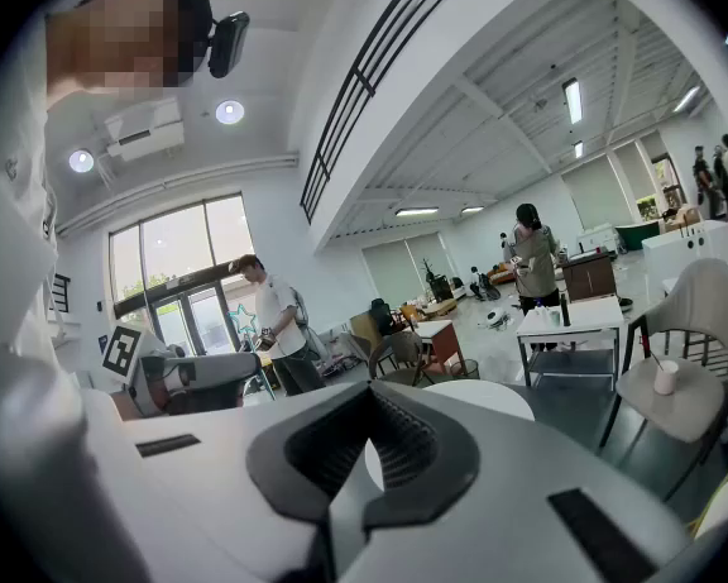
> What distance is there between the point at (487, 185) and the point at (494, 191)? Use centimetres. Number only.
83
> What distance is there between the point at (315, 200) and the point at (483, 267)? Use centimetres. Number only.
489
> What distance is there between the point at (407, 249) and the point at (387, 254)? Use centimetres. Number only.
75
